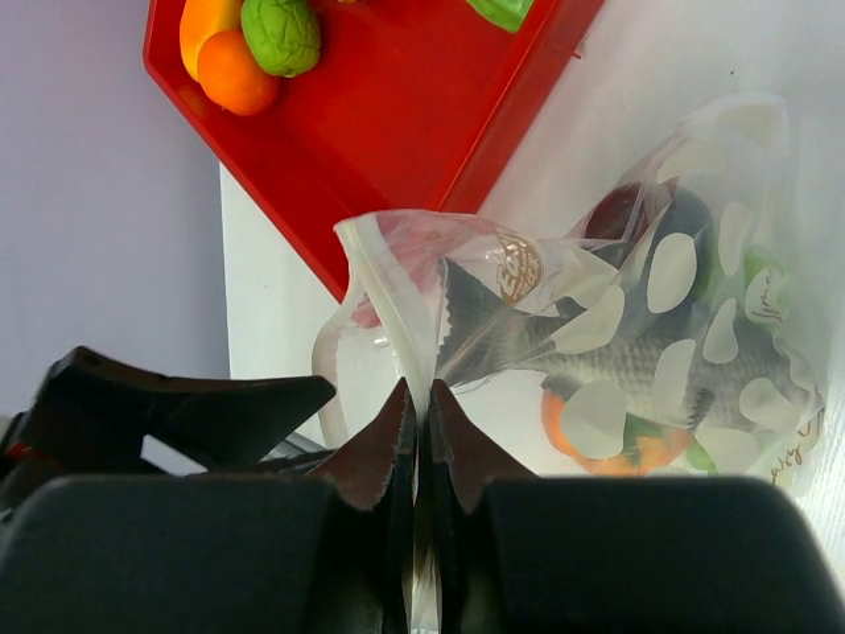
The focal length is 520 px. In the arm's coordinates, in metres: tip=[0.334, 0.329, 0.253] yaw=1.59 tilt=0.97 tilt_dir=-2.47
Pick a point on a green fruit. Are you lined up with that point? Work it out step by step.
Green fruit: at (280, 27)
Going straight down, the gripper lands at: (599, 331)
Gap right in the picture ~ -0.306 m
Gap up in the picture ~ 0.223 m
Picture right, in the arm's axes = (cos(yaw), sin(yaw)) = (cos(1.59), sin(1.59)) = (-0.019, 1.000)
Picture up, in the arm's axes = (-sin(yaw), cos(yaw)) = (-1.000, -0.019)
Move = gap right * picture right + gap up * picture up = -0.306 * (-0.019, 1.000) + 0.223 * (-1.000, -0.019) = (-0.217, -0.310) m
Target = tip + move = (0.334, 0.329) + (-0.217, -0.310) = (0.117, 0.019) m
Length of the move = sqrt((-0.217)**2 + (-0.310)**2) = 0.378 m
Lined up (within 0.02 m)? 0.378 >= 0.02, so no
